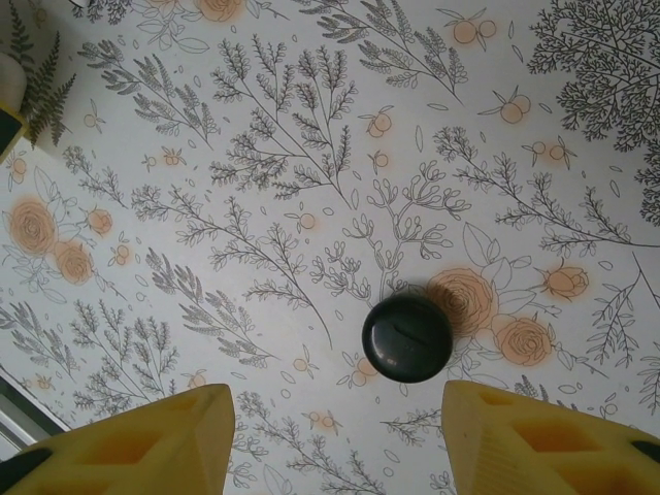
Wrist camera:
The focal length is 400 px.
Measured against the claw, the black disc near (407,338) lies right.
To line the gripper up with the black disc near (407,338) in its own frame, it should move 3.9 centimeters right and 6.3 centimeters down.
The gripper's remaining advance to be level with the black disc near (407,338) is 10.4 centimeters.
